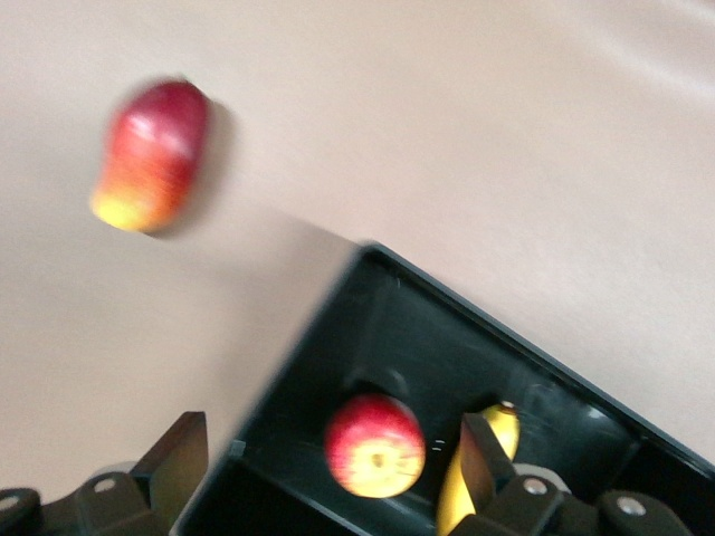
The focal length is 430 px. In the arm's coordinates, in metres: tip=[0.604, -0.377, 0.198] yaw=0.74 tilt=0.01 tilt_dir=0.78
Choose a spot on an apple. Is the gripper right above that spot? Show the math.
Apple: at (373, 436)
Where the gripper would land: (346, 326)
Offset right in the picture ≈ 0.019 m
Offset up in the picture ≈ -0.066 m
Picture right, in the arm's axes = (cos(yaw), sin(yaw)) = (cos(0.74), sin(0.74)) = (0.738, 0.674)
Picture up, in the arm's axes = (-sin(yaw), cos(yaw)) = (-0.674, 0.738)
Move = offset right × picture right + offset up × picture up = 0.019 × (0.738, 0.674) + (-0.066) × (-0.674, 0.738) = (0.059, -0.036) m
Target = tip + move = (0.604, -0.377) + (0.059, -0.036) = (0.663, -0.413) m
Length of the move = √(0.059² + (-0.036)²) = 0.069 m
Lined up (within 0.02 m)? 0.069 ≥ 0.02, so no
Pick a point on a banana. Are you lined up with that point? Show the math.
Banana: at (455, 505)
Where the gripper would land: (346, 326)
Offset right in the picture ≈ 0.082 m
Offset up in the picture ≈ -0.132 m
Picture right, in the arm's axes = (cos(yaw), sin(yaw)) = (cos(0.74), sin(0.74)) = (0.738, 0.674)
Picture up, in the arm's axes = (-sin(yaw), cos(yaw)) = (-0.674, 0.738)
Move = offset right × picture right + offset up × picture up = 0.082 × (0.738, 0.674) + (-0.132) × (-0.674, 0.738) = (0.149, -0.042) m
Target = tip + move = (0.604, -0.377) + (0.149, -0.042) = (0.753, -0.419) m
Length of the move = √(0.149² + (-0.042)²) = 0.155 m
Lined up (within 0.02 m)? 0.155 ≥ 0.02, so no
